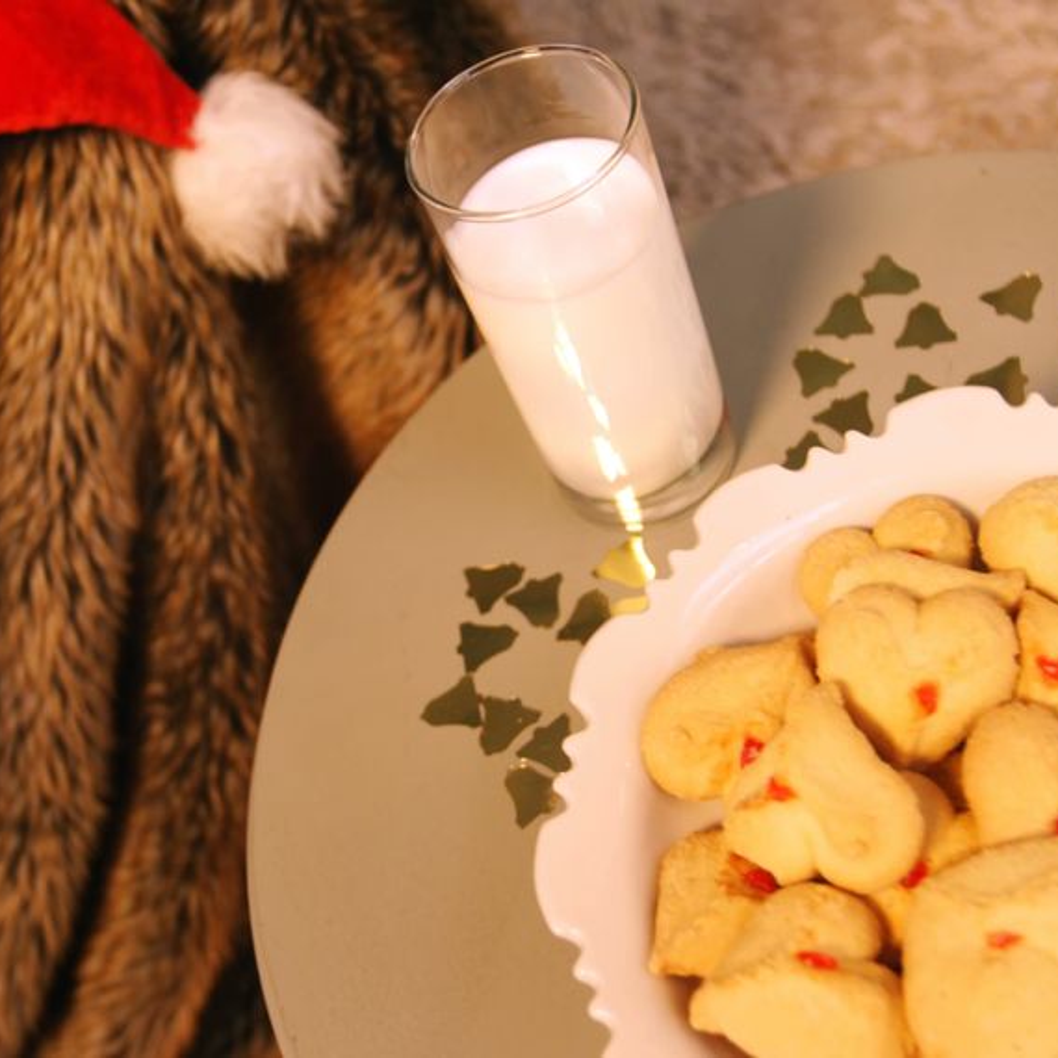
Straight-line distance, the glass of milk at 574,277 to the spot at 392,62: 19.2 centimetres.
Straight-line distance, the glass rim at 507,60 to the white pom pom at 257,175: 11.5 centimetres.
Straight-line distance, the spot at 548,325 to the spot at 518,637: 8.7 centimetres.
